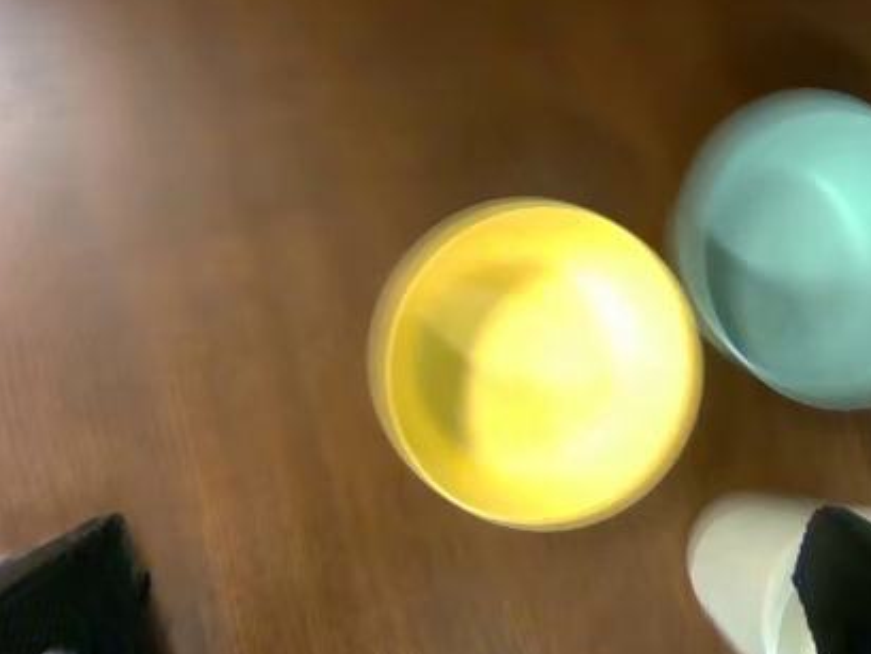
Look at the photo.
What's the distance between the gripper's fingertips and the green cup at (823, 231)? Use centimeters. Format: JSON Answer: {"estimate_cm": 29.1}
